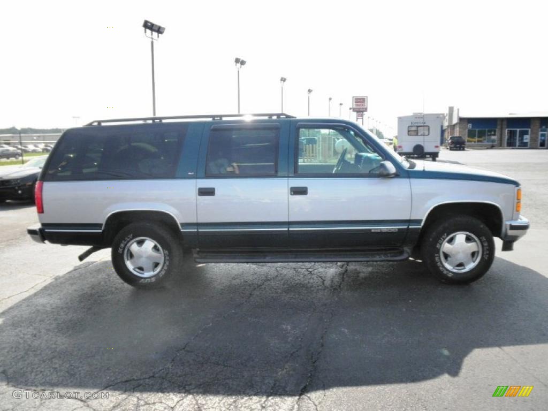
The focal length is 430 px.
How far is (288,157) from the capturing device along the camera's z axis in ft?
16.1

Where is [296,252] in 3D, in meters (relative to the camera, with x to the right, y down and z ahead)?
(0.27, 0.55, 5.06)

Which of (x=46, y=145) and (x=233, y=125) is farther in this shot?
(x=46, y=145)

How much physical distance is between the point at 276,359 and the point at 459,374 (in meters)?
1.38

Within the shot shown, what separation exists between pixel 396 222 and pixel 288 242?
126 cm

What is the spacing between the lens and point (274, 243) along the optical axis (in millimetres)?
5000

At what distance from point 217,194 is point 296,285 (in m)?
1.48

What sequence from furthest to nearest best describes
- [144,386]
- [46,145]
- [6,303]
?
[46,145] > [6,303] > [144,386]

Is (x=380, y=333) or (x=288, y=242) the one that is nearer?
(x=380, y=333)

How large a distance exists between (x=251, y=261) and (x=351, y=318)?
51.0 inches

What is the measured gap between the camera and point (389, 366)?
3322 millimetres

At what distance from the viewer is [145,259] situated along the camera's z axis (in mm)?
5039

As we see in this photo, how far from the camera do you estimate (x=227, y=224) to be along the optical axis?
493 centimetres

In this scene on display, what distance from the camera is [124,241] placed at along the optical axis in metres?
5.01

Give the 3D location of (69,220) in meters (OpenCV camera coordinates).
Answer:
(-2.41, 0.18, 5.07)

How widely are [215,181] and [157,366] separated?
2.17 metres

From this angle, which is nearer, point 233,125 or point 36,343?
point 36,343

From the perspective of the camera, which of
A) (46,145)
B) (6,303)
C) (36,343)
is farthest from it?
(46,145)

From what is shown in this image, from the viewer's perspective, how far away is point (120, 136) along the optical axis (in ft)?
16.7

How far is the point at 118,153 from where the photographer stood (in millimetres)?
5059

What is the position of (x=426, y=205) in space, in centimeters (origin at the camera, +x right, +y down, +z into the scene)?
(173, 0, 488)

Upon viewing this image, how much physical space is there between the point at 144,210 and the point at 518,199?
14.3 ft

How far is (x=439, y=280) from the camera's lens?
5023mm
